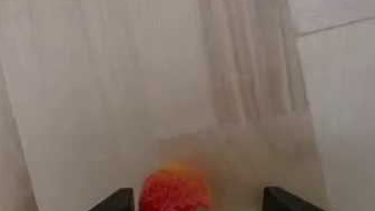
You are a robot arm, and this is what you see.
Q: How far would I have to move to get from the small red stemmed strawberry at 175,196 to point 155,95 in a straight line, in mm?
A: That's roughly 32 millimeters.
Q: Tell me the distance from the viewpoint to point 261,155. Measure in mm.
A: About 108 millimeters from the camera.
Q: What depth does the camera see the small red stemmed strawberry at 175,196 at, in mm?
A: Depth: 98 millimeters.
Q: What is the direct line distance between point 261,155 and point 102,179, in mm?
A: They're about 51 millimeters apart.
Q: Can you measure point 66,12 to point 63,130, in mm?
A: Roughly 38 millimeters.
